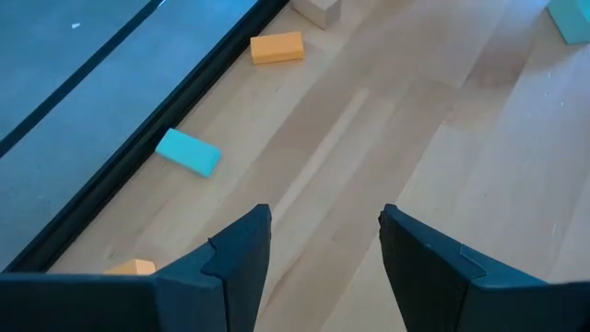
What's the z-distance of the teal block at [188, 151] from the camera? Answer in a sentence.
The teal block at [188, 151] has a depth from the camera of 12.1 in.
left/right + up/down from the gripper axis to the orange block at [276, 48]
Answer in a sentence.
The alignment correction needed for the orange block at [276, 48] in the gripper's own frame is 1.4 in left and 2.7 in up.
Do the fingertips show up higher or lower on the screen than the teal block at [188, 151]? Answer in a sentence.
In the photo, the fingertips appear lower than the teal block at [188, 151].
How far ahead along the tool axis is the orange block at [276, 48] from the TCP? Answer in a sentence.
Projected onto the approach axis, the distance from the fingertips to the orange block at [276, 48] comes to 11.1 in.
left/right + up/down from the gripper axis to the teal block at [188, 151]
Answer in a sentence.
In gripper coordinates, pointing the fingers straight at the teal block at [188, 151] calls for a shift of 4.8 in left and 1.3 in down.
